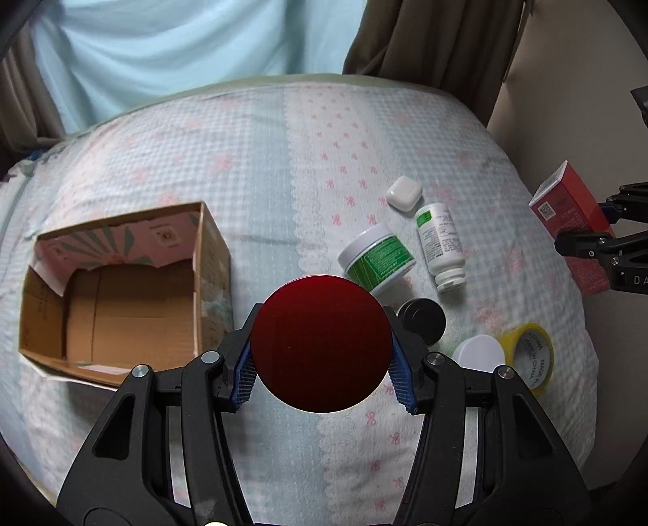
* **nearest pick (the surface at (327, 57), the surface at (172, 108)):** The surface at (172, 108)
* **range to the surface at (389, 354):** 8.3 centimeters
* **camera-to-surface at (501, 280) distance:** 29.1 centimeters
